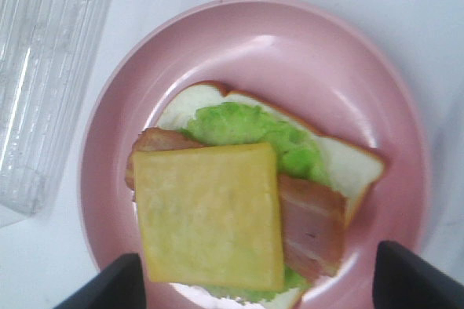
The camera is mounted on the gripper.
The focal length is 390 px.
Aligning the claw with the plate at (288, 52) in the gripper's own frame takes 24mm to the right and 56mm up.
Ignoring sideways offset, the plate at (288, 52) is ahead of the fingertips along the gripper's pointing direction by 137mm.
